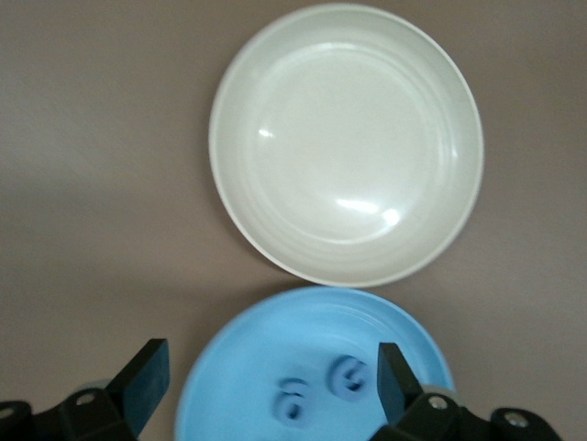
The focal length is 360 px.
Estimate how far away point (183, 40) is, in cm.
25.1
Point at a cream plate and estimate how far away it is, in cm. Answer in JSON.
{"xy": [347, 138], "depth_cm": 26.4}
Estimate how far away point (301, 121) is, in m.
0.26
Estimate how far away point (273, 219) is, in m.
0.25
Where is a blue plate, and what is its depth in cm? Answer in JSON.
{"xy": [288, 372], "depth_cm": 25.4}
